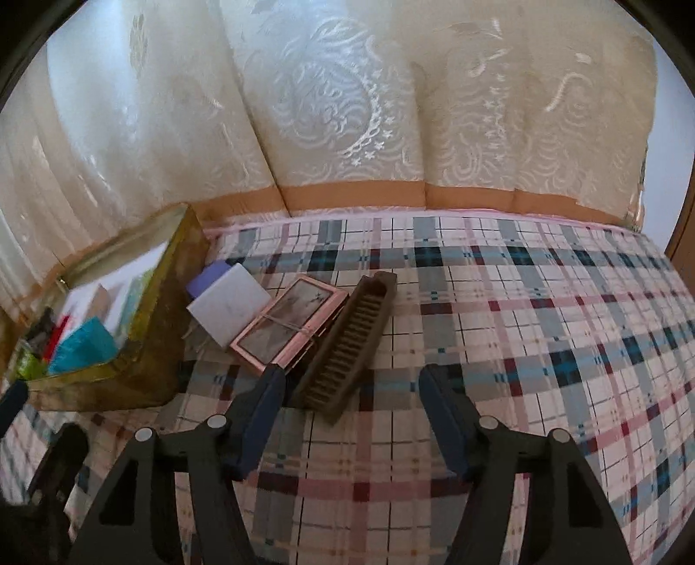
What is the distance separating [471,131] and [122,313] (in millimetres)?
337

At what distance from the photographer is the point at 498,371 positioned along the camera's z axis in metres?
0.133

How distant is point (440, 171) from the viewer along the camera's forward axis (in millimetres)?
228

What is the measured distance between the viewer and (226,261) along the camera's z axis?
231 mm

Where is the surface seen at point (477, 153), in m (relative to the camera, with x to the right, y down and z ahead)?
(0.119, -0.137, 0.204)

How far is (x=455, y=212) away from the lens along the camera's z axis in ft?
0.788

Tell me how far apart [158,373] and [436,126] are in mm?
289

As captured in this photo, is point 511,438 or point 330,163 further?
point 330,163

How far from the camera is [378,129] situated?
0.197 metres

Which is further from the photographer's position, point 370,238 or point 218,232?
point 218,232

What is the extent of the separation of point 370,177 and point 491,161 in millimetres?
121

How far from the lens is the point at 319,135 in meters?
0.207

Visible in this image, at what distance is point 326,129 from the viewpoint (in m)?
0.201

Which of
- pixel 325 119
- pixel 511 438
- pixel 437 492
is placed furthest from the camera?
pixel 325 119

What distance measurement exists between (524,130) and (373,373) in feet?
0.822

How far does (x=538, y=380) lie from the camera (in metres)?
0.123

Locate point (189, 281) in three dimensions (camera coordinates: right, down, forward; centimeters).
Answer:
(-13.8, -1.5, 19.8)

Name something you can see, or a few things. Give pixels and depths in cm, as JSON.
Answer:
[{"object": "pink case", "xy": [289, 326], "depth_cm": 15.2}, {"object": "tray", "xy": [143, 343], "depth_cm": 12.2}, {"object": "white-purple box", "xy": [228, 304], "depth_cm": 15.7}]
